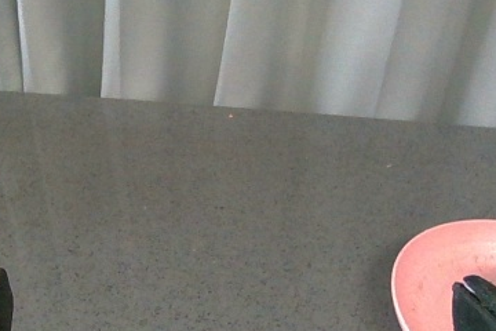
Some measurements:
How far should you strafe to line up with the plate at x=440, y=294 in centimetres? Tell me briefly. 20.0 cm to the right, more or less.
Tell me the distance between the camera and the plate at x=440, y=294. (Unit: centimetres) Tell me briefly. Close to 43.2 cm.
